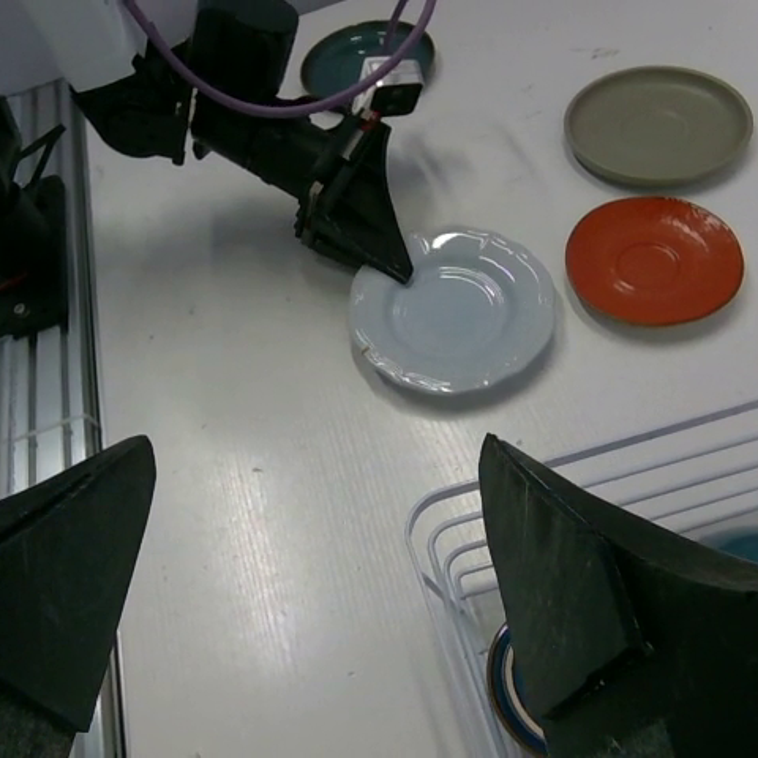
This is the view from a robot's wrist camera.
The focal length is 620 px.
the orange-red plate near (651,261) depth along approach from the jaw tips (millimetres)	273
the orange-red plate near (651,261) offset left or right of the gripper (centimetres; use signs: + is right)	23
